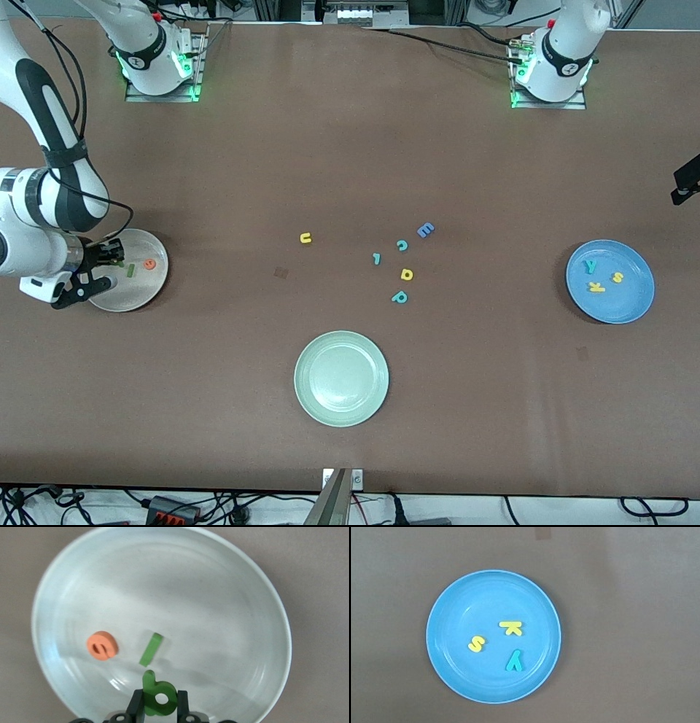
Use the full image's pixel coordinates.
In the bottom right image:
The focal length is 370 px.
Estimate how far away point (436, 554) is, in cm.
55.9
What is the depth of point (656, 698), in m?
0.58
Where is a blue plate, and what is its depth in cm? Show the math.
Pixel: (453, 665)
Opposite edges: (425, 636), (561, 636)
Span in the image = 561 - 425 = 136 px
Real span ≈ 20.0 cm
Distance = focal length × real span / span in the image = 370 × 20.0 / 136 = 54.4 cm
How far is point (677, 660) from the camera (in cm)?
57.5
